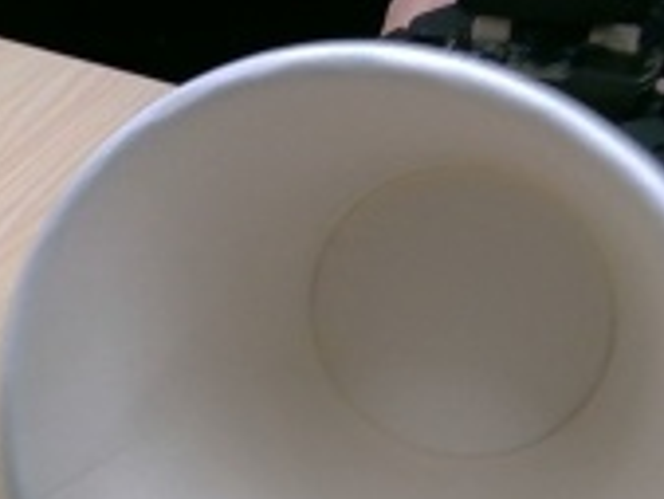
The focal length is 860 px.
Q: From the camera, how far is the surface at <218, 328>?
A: 12.2cm from the camera.
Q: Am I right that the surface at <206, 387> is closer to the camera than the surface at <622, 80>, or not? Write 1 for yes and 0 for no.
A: 1
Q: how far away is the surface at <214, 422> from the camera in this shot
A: The depth is 12.3cm.
